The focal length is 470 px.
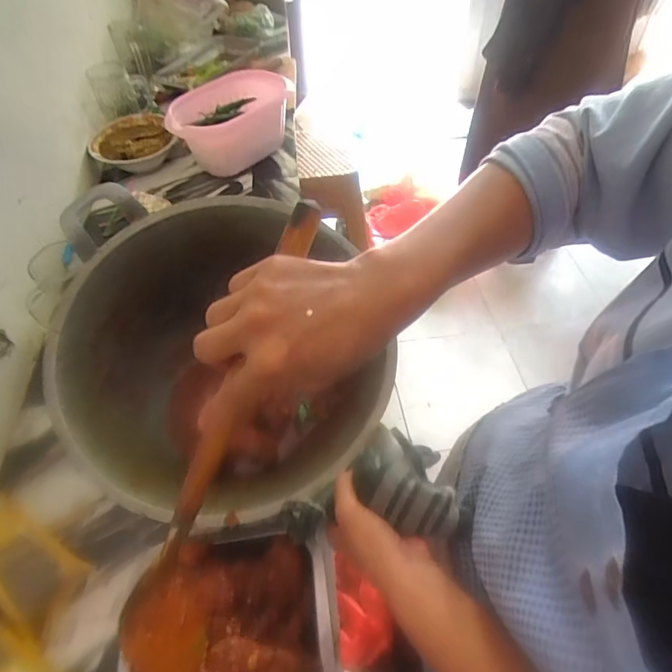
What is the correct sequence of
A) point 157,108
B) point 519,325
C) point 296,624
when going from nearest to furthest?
point 296,624 → point 157,108 → point 519,325

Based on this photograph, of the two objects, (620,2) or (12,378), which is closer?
(12,378)

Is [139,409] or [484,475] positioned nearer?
[484,475]

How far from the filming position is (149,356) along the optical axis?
1.855 feet

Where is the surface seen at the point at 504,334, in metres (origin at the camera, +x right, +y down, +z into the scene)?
(0.573, -0.006, 1.592)

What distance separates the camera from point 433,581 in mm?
348

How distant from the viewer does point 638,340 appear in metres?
0.233

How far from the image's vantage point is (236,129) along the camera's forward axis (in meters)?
0.821

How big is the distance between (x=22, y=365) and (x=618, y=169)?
0.675 m

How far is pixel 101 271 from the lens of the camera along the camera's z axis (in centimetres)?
54.3

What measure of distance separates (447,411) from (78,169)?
1.204 metres

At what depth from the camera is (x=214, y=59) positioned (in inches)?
43.66

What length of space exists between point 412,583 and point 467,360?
130.0 cm

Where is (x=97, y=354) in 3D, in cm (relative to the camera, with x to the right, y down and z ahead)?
(-27.0, 2.1, 52.8)

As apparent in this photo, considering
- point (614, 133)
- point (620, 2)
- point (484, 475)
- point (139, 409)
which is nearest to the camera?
point (614, 133)

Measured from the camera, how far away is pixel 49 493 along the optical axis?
54.5cm

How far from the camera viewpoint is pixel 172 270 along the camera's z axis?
1.902ft

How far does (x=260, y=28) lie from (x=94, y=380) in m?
1.113

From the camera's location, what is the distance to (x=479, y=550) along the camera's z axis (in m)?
0.338

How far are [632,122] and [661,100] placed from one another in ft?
0.056

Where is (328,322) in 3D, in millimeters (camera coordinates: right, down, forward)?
(-5, -8, 272)

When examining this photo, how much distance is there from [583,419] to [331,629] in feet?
1.067

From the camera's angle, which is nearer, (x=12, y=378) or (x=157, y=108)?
(x=12, y=378)
